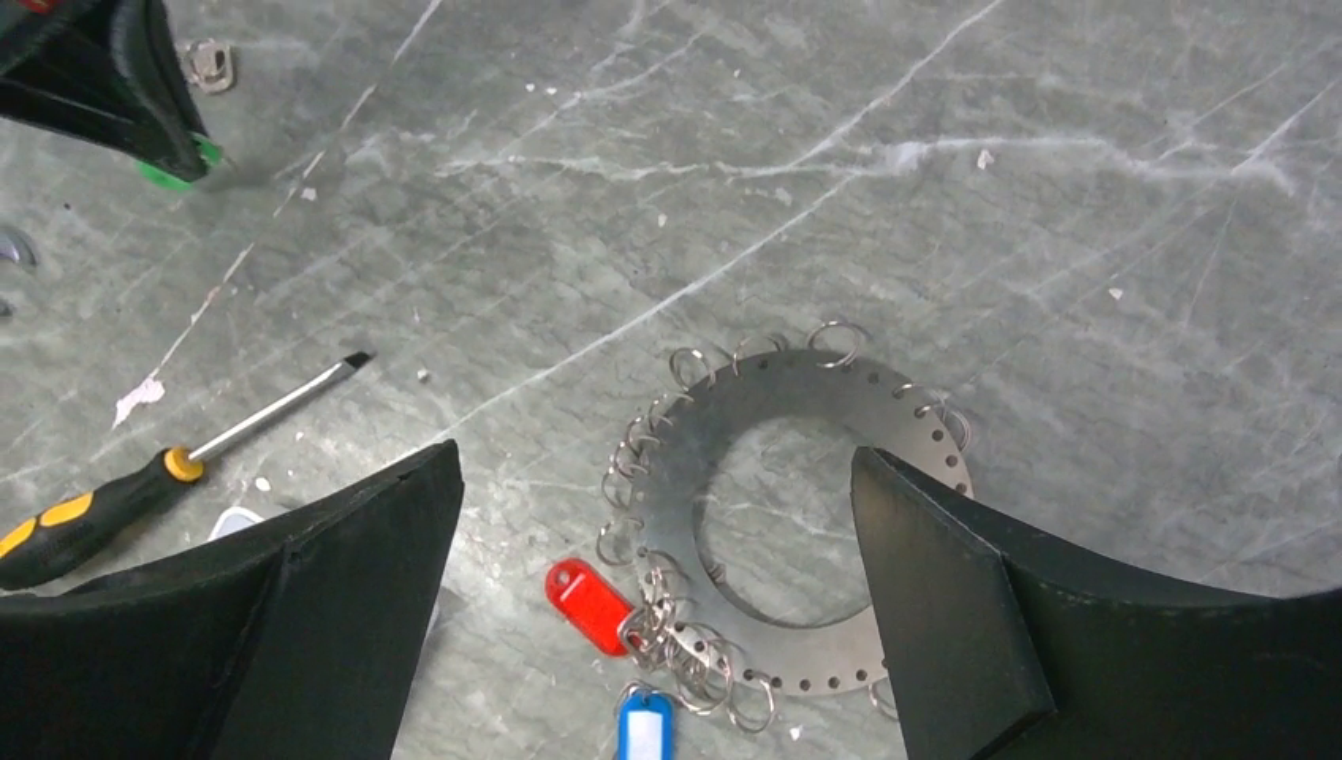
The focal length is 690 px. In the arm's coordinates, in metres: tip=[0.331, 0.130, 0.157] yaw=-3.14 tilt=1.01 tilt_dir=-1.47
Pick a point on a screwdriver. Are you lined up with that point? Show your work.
Screwdriver: at (57, 539)
Going straight down, the gripper lands at: (724, 467)
Error right in the image: about -0.299 m
Error up in the image: about -0.034 m
Image right, in the arm's axes = (cos(yaw), sin(yaw)) = (cos(-3.14), sin(-3.14)) = (-1.000, -0.002)
Image up, in the arm's axes = (-sin(yaw), cos(yaw)) = (0.002, -1.000)
Move = error right * image right + error up * image up = -0.299 * (-1.000, -0.002) + (-0.034) * (0.002, -1.000) = (0.299, 0.035) m
Target = tip + move = (0.331, 0.130) + (0.299, 0.035) = (0.630, 0.165) m
Distance to move = sqrt(0.299^2 + 0.035^2) = 0.301 m
Lined up (within 0.02 m)? 0.301 >= 0.02, so no
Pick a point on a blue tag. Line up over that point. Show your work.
Blue tag: at (654, 724)
Going straight down, the gripper lands at: (724, 467)
Error right in the image: about -0.029 m
Error up in the image: about -0.105 m
Image right, in the arm's axes = (cos(yaw), sin(yaw)) = (cos(-3.14), sin(-3.14)) = (-1.000, -0.002)
Image up, in the arm's axes = (-sin(yaw), cos(yaw)) = (0.002, -1.000)
Move = error right * image right + error up * image up = -0.029 * (-1.000, -0.002) + (-0.105) * (0.002, -1.000) = (0.029, 0.105) m
Target = tip + move = (0.331, 0.130) + (0.029, 0.105) = (0.360, 0.235) m
Distance to move = sqrt(0.029^2 + 0.105^2) = 0.109 m
Already lined up (within 0.02 m)? 0.109 >= 0.02, so no
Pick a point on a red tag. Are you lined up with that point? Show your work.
Red tag: at (584, 597)
Going straight down, the gripper lands at: (724, 467)
Error right in the image: about -0.060 m
Error up in the image: about -0.055 m
Image right, in the arm's axes = (cos(yaw), sin(yaw)) = (cos(-3.14), sin(-3.14)) = (-1.000, -0.002)
Image up, in the arm's axes = (-sin(yaw), cos(yaw)) = (0.002, -1.000)
Move = error right * image right + error up * image up = -0.060 * (-1.000, -0.002) + (-0.055) * (0.002, -1.000) = (0.060, 0.055) m
Target = tip + move = (0.331, 0.130) + (0.060, 0.055) = (0.391, 0.185) m
Distance to move = sqrt(0.060^2 + 0.055^2) = 0.081 m
Lined up (within 0.02 m)? 0.081 >= 0.02, so no
